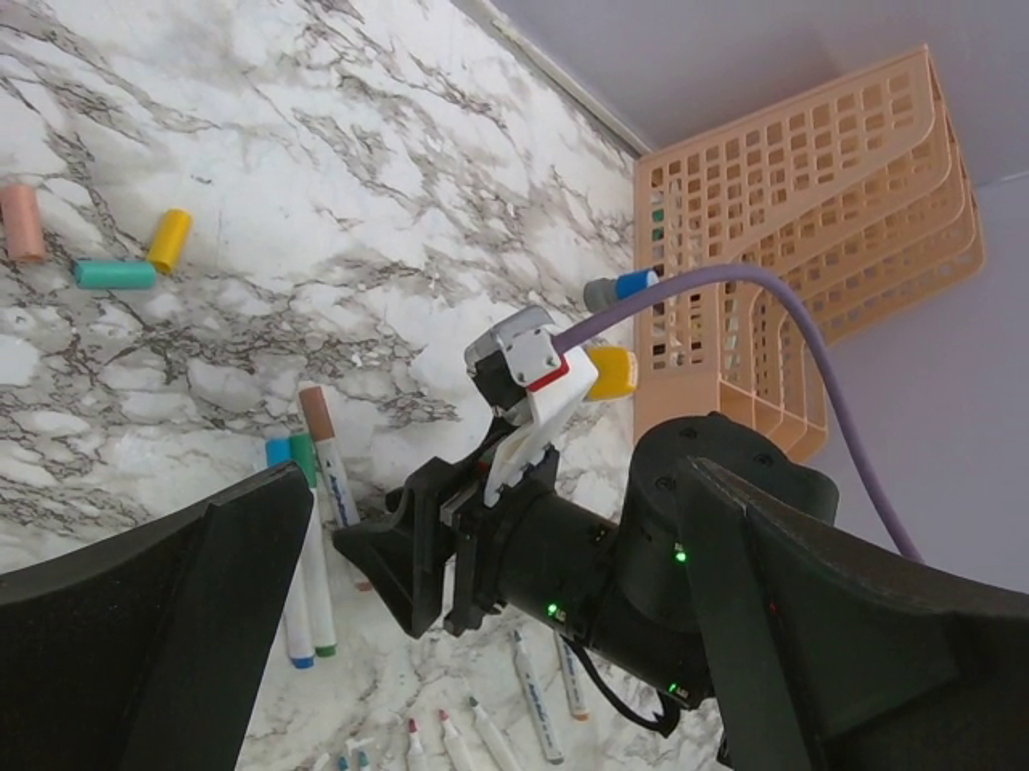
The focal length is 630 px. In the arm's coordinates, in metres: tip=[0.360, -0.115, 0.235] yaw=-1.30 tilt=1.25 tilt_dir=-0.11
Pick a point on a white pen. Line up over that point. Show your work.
White pen: at (523, 665)
Where the gripper would land: (148, 500)
Gap right in the image ~ 0.263 m
Gap up in the image ~ -0.114 m
Image right, in the arm's axes = (cos(yaw), sin(yaw)) = (cos(-1.30), sin(-1.30)) = (0.267, -0.964)
Image up, in the arm's axes = (-sin(yaw), cos(yaw)) = (0.964, 0.267)
Move = gap right * image right + gap up * image up = 0.263 * (0.267, -0.964) + (-0.114) * (0.964, 0.267) = (-0.040, -0.284) m
Target = tip + move = (0.360, -0.115) + (-0.040, -0.284) = (0.320, -0.399) m
Length of the move = sqrt((-0.040)**2 + (-0.284)**2) = 0.287 m
Lined up already (within 0.02 m)? 0.287 >= 0.02, so no
